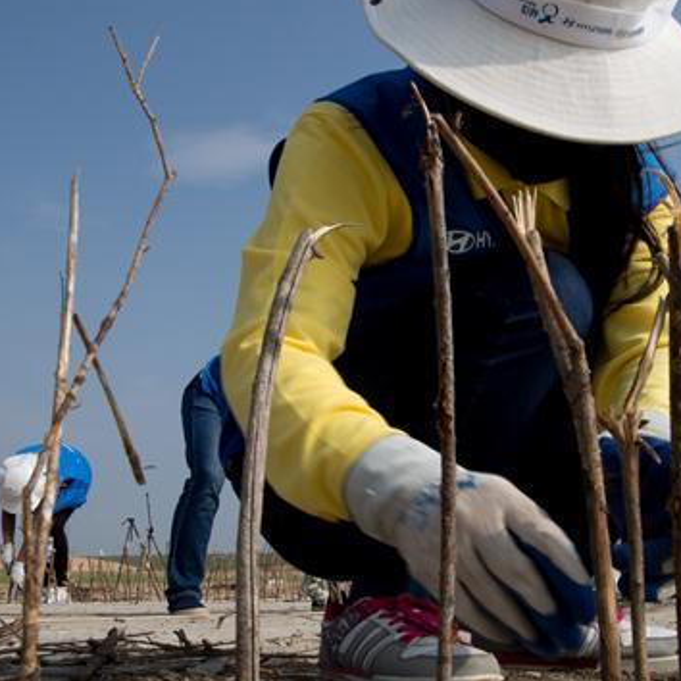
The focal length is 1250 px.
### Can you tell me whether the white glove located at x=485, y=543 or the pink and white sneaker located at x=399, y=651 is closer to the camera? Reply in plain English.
The white glove is closer.

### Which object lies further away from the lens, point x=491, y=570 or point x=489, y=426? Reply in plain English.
That's point x=489, y=426.

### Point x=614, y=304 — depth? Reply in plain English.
Depth: 148 centimetres.

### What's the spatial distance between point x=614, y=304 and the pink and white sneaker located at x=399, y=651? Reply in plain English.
Close to 49 centimetres.

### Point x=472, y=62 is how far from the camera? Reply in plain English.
Approximately 111 centimetres.

